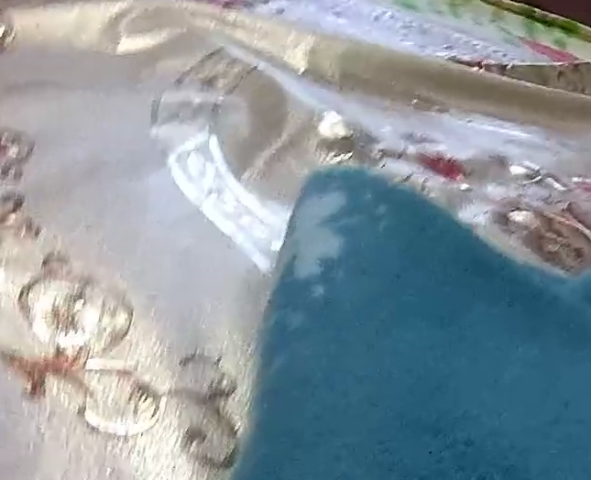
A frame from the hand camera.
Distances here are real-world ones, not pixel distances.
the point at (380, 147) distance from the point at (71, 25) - 22.1 cm.
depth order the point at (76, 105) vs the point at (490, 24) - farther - The point at (490, 24).
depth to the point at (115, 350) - 19.5 cm.
